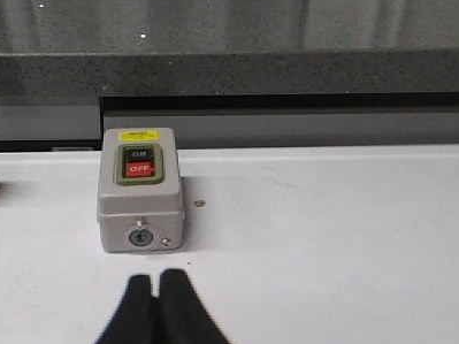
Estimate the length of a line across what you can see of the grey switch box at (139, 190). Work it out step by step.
Physical span: about 5.6 cm
Edge pixels: (98, 190), (182, 190)
Span in pixels = 182 - 98 = 84 px
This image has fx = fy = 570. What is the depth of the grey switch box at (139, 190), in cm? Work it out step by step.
Depth = focal length * physical span / span in pixels = 570 * 5.6 / 84 = 38.0 cm
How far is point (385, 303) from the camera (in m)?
0.35
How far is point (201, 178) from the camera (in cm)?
47.9
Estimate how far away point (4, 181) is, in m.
0.48
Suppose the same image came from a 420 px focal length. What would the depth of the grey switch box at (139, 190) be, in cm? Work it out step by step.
Depth = focal length * physical span / span in pixels = 420 * 5.6 / 84 = 28.0 cm
